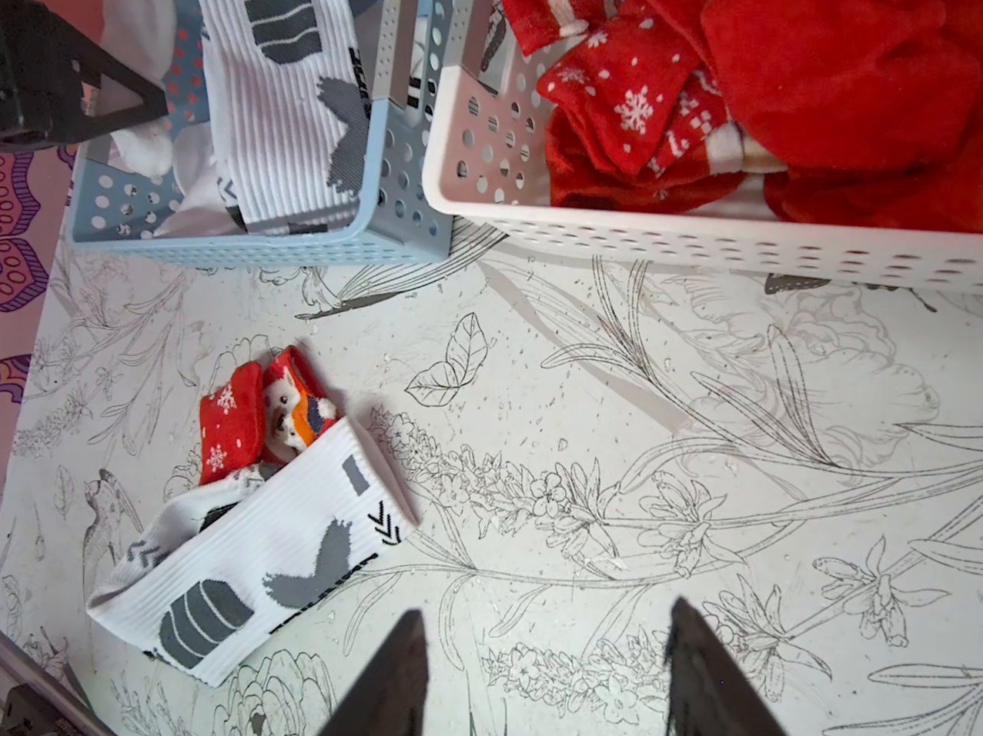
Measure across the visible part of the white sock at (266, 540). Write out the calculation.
True span ≈ 20.3 cm
Edge pixels: (133, 645), (379, 452)
Apparent span = √((379 - 133)² + (645 - 452)²) = 313 px
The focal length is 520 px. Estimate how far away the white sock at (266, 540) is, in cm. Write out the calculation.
Depth = focal length × true span / apparent span = 520 × 20.3 / 313 = 33.7 cm
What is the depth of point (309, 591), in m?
0.326
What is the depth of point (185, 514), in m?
0.349
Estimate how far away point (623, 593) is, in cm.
25.8
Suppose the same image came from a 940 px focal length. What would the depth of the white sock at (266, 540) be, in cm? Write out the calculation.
Depth = focal length × true span / apparent span = 940 × 20.3 / 313 = 61.0 cm
